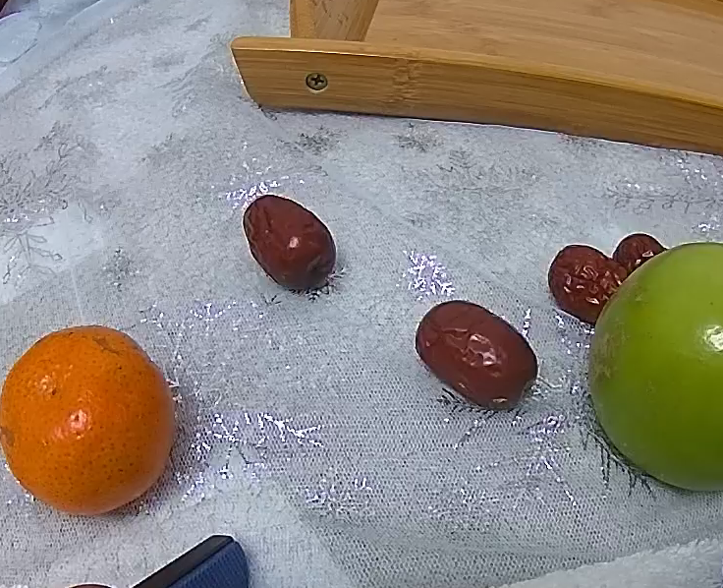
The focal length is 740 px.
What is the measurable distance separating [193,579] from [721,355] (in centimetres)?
11.3

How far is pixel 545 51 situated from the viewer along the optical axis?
0.32 meters

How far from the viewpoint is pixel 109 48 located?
1.097 ft

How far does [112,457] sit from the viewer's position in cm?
14.4

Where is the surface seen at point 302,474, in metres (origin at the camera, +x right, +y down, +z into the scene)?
(-0.014, 0.041, 0.164)

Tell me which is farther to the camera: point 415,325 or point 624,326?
point 415,325

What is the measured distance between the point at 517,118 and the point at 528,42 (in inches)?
3.23

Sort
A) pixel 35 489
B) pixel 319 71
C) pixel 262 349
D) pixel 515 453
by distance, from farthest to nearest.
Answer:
pixel 319 71 > pixel 262 349 > pixel 515 453 > pixel 35 489

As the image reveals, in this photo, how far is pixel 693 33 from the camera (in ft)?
1.21

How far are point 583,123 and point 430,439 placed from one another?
14.8 cm

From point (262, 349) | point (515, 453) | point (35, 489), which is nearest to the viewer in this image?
point (35, 489)

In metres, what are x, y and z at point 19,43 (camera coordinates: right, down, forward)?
(-0.190, -0.138, 0.354)

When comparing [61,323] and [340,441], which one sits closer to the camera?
[340,441]

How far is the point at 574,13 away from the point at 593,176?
0.16m

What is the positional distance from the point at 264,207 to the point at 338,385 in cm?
5.6

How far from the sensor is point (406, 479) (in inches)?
6.44

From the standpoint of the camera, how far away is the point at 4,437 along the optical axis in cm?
14.6

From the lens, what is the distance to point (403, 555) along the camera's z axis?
5.94 inches

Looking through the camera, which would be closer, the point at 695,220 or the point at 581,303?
the point at 581,303

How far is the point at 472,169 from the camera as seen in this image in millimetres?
248

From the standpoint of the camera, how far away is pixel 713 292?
0.14 m

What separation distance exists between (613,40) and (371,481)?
27.5 centimetres

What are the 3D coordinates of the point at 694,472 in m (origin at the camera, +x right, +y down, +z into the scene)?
(0.075, 0.040, 0.151)
